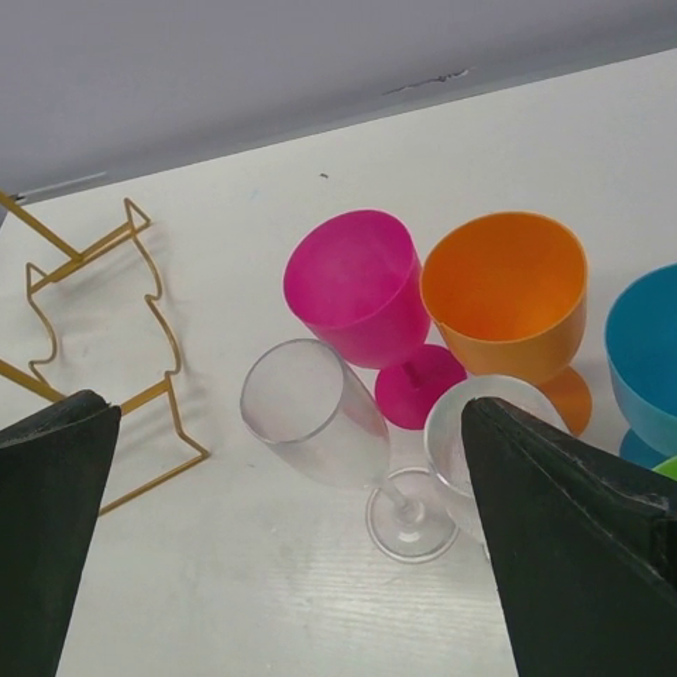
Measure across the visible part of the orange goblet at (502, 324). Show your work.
Physical span ~ 7.9 cm
Opposite edges: (437, 326), (584, 322)
Apparent span = sqrt((584 - 437)**2 + (326 - 322)**2) = 147 px
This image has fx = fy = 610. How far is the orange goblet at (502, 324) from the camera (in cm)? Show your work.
Distance from the camera = focal length * physical span / apparent span = 610 * 7.9 / 147 = 32.8 cm
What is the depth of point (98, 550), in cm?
53.3
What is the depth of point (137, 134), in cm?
80.5
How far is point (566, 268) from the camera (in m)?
0.329
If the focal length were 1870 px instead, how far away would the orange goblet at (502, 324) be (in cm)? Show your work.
Distance from the camera = focal length * physical span / apparent span = 1870 * 7.9 / 147 = 100.5 cm
